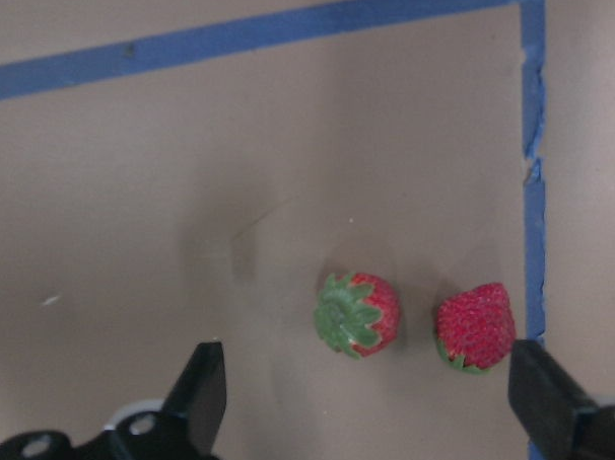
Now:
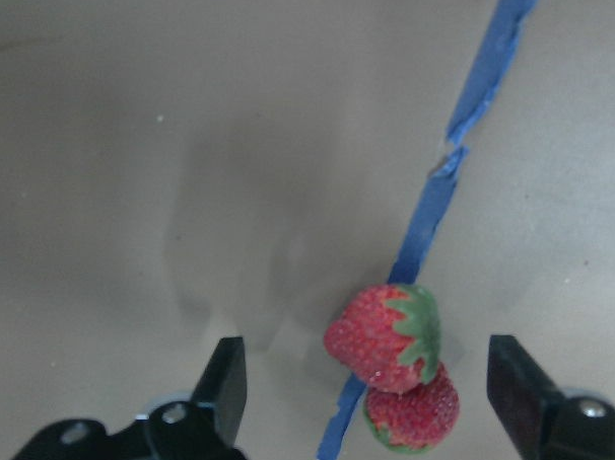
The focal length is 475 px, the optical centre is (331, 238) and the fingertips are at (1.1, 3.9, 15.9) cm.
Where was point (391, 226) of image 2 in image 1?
[512, 228]
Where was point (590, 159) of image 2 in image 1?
out of view
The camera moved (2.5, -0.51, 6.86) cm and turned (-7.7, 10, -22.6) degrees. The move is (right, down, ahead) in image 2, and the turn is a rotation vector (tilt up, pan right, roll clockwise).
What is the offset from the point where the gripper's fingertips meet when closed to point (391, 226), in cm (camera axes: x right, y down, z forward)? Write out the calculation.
Match in image 1: (512, 228)
Lens distortion: small
With the camera's turn undone = (512, 228) rotated by (7.7, -10, 22.6) degrees = (427, 219)
Parallax in x = 427 − 391 = 36 px
Pixels from centre = 427 − 331 = 96 px
Depth = (focal length × move right − pixels from centre × move ahead) / parallax = (475 × 2.5 − 96 × 6.86) / 36 = (1187.5 − 658.56) / 36 = 528.94 / 36 = 14.7 cm
Right of the camera = (x − centre x) × depth / focal length = (391 − 331) × 14.7 / 475 = 1.9 cm
Down from the camera = (y − centre y) × depth / focal length = (226 − 238) × 14.7 / 475 = -0.4 cm
From the fingertips = (right, down, depth) − fingertips = (1.9, -0.4, 14.7) − (1.1, 3.9, 15.9) = (0.8, -4.3, -1.2) cm
Between the fingers? no
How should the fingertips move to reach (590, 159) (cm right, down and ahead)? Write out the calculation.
Match in image 1: out of view, so can't triangulate
Estimated depth ≈ 14.0 cm
Right of the camera = (x − centre x) × depth / focal length = (590 − 331) × 14.0 / 475 = 7.6 cm
Down from the camera = (y − centre y) × depth / focal length = (159 − 238) × 14.0 / 475 = -2.3 cm
From the fingertips = (right, down, depth) − fingertips = (7.6, -2.3, 14.0) − (1.1, 3.9, 15.9) = (6.5, -6.2, -1.9) cm
Between the fingers? no
